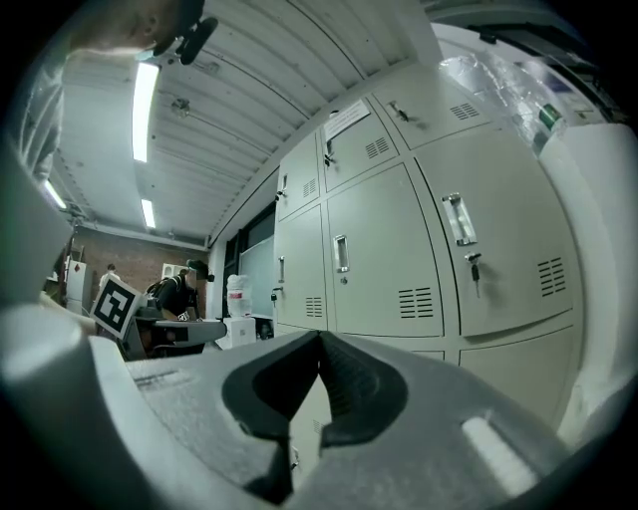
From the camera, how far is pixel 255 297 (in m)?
2.339

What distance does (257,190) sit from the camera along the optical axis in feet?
7.022

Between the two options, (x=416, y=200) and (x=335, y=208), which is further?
(x=335, y=208)

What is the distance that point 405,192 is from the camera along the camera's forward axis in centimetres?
32.3

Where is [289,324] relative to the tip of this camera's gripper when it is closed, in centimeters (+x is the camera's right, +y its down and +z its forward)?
(-10.7, 19.6, 41.5)

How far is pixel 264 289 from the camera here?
217.1 centimetres

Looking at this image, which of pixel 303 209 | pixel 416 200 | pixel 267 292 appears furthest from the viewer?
pixel 267 292

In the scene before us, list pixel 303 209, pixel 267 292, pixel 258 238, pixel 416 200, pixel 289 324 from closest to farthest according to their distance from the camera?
pixel 416 200 < pixel 289 324 < pixel 303 209 < pixel 267 292 < pixel 258 238

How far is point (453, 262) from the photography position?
9.42 inches

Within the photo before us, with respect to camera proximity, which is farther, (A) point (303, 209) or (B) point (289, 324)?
(A) point (303, 209)

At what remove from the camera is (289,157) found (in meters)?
0.748

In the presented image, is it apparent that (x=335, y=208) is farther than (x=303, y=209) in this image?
No

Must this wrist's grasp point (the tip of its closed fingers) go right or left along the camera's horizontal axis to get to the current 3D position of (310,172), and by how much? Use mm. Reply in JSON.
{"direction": "left", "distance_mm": 35}

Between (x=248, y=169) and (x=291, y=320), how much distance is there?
237.7 cm

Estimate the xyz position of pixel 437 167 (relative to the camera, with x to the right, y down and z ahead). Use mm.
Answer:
(275, -210, 272)

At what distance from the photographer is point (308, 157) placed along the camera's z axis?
0.618 metres

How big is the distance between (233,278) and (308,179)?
142.4cm

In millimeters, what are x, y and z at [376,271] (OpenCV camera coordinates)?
(133, 35, 346)

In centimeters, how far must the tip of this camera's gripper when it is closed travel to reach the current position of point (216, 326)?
18.0

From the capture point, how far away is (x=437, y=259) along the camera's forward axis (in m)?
0.261

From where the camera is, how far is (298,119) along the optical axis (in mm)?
1354

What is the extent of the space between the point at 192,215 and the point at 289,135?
291.7 centimetres

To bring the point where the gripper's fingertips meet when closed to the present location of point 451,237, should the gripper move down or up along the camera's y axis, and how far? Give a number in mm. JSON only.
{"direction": "up", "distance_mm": 91}

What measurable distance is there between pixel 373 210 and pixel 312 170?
0.358 metres

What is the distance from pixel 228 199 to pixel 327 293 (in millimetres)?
3092

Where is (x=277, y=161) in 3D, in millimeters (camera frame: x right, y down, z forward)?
(-560, -1240, 1741)

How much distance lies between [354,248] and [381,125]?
43.1 centimetres
